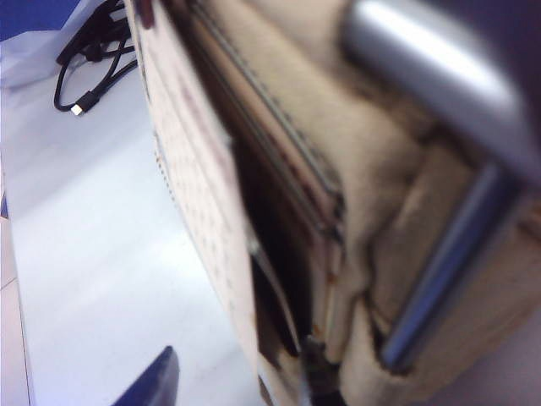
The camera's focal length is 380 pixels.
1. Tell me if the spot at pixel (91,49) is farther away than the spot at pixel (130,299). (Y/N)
Y.
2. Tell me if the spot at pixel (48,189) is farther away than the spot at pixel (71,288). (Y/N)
Y.
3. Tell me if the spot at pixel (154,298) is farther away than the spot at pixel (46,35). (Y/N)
N.
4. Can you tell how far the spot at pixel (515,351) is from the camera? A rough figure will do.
5 inches.
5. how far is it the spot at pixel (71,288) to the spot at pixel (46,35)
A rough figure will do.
11 inches.
